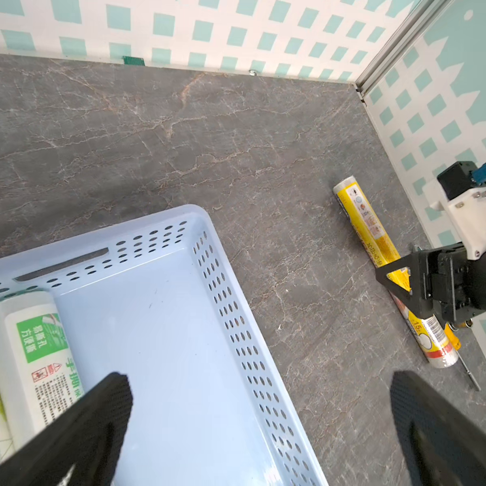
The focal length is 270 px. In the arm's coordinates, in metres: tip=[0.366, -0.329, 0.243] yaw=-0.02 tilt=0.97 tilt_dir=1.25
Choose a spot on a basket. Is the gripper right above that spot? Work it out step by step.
Basket: at (141, 282)
Spot straight below the gripper: (171, 379)
Offset right in the image ≈ -0.044 m
Offset up in the image ≈ 0.091 m
Image right, in the arm's axes = (cos(yaw), sin(yaw)) = (cos(-0.02), sin(-0.02)) = (1.000, -0.020)
Image up, in the arm's axes = (-sin(yaw), cos(yaw)) = (0.020, 1.000)
Move = offset right * image right + offset up * image up = -0.044 * (1.000, -0.020) + 0.091 * (0.020, 1.000) = (-0.042, 0.092) m
New position = tip + move = (0.366, -0.329) + (-0.042, 0.092) = (0.324, -0.237) m
Length of the move = sqrt((-0.042)^2 + 0.092^2) = 0.101 m
Lined up (within 0.02 m)? 0.101 >= 0.02, so no
